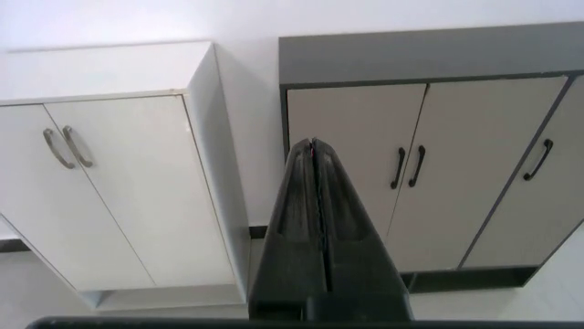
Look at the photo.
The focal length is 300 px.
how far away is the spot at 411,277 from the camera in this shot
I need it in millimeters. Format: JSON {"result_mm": 1150}
